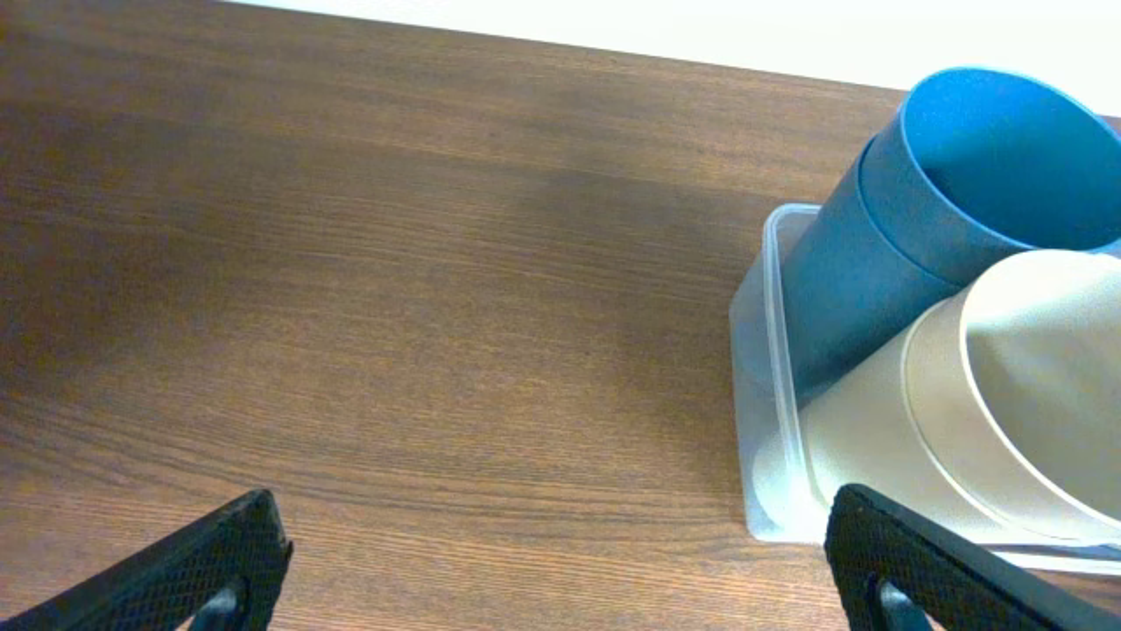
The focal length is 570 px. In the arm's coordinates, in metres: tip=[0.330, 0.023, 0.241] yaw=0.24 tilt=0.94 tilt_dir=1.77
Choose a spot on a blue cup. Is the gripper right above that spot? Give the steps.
Blue cup: pixel (990, 174)
Where the gripper would land: (529, 585)
Error right in the picture ≈ 0.207 m
Error up in the picture ≈ 0.170 m
Picture right, in the arm's axes = (cos(yaw), sin(yaw)) = (cos(0.24), sin(0.24)) = (0.971, 0.238)
Picture up, in the arm's axes = (-sin(yaw), cos(yaw)) = (-0.238, 0.971)
Move = error right * picture right + error up * picture up = 0.207 * (0.971, 0.238) + 0.170 * (-0.238, 0.971) = (0.161, 0.214) m
Target = tip + move = (0.330, 0.023) + (0.161, 0.214) = (0.491, 0.237) m
Length of the move = sqrt(0.161^2 + 0.214^2) = 0.268 m
Lined up (within 0.02 m)? 0.268 >= 0.02, so no
